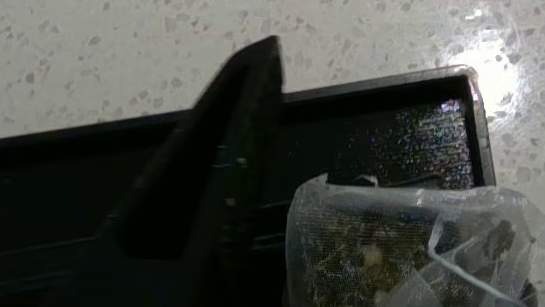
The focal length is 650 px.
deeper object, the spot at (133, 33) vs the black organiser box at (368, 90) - the spot at (133, 33)
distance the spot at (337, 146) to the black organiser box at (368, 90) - 2.1 centimeters
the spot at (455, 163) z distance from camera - 19.3 centimeters
